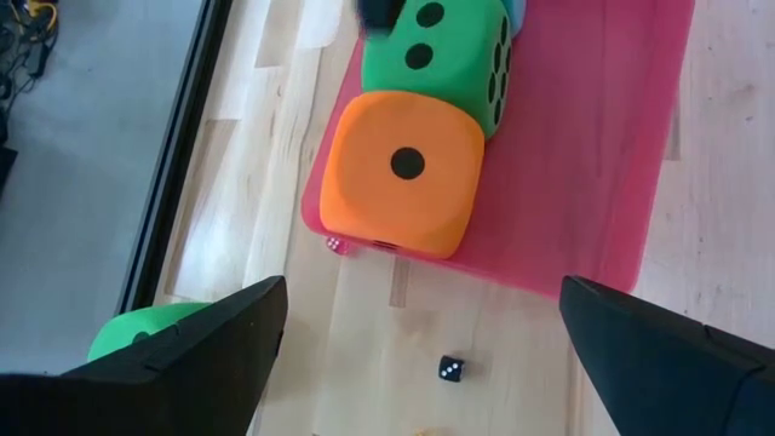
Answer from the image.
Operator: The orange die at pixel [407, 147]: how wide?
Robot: 0.080 m
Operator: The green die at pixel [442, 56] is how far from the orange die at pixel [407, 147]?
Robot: 0.058 m
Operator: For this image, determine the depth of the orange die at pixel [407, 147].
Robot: 0.205 m
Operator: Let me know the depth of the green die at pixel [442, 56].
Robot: 0.218 m
